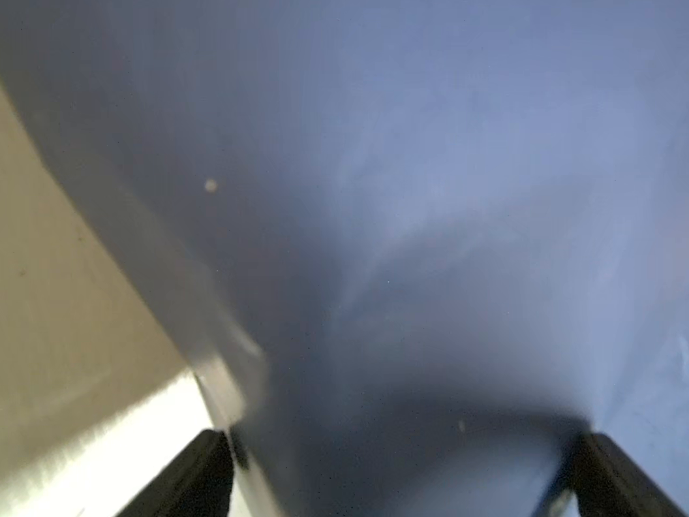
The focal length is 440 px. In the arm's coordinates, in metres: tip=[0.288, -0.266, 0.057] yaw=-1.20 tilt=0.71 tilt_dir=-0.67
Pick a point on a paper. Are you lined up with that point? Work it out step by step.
Paper: at (423, 125)
Going straight down, the gripper lands at: (304, 372)
Gap right in the picture ≈ -0.019 m (measured parallel to the ground, though from here the point appears right of the landing spot)
Gap up in the picture ≈ 0.065 m
Picture right, in the arm's axes = (cos(yaw), sin(yaw)) = (cos(-1.20), sin(-1.20)) = (0.362, -0.932)
Picture up, in the arm's axes = (-sin(yaw), cos(yaw)) = (0.932, 0.362)
Move = gap right × picture right + gap up × picture up = -0.019 × (0.362, -0.932) + 0.065 × (0.932, 0.362) = (0.054, 0.041) m
Goal = tip + move = (0.288, -0.266) + (0.054, 0.041) = (0.342, -0.225) m
Length of the move = √(0.054² + 0.041²) = 0.068 m
Lined up (within 0.02 m)? 0.068 ≥ 0.02, so no
